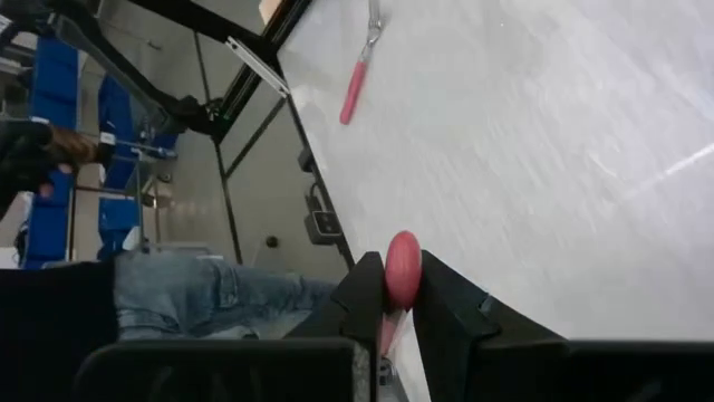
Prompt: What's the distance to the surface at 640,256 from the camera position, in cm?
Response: 30.1 cm.

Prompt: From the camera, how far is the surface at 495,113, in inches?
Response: 16.0 in.

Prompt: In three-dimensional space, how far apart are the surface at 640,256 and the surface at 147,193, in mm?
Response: 4056 mm.

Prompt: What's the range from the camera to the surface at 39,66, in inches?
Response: 123.5 in.

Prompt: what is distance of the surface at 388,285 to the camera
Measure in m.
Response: 0.090 m.

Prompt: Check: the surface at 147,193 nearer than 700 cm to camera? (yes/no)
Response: Yes.

